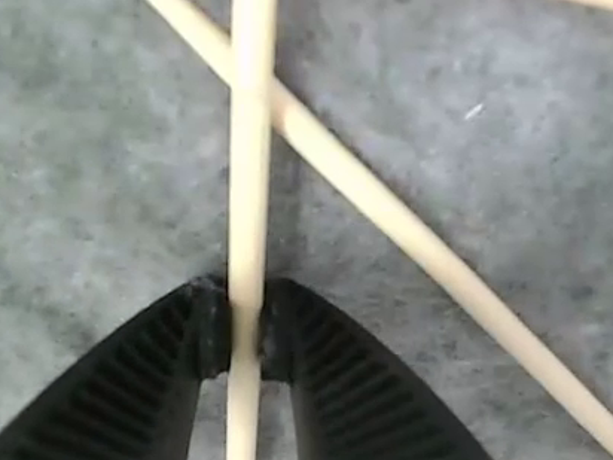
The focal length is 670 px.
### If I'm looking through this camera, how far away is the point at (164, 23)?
112 millimeters

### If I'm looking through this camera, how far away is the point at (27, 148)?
120 millimeters

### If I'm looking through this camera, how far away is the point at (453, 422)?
97 millimeters

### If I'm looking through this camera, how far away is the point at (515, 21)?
113 millimeters

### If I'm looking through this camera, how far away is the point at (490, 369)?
147 millimeters

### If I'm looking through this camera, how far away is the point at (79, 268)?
131 millimeters

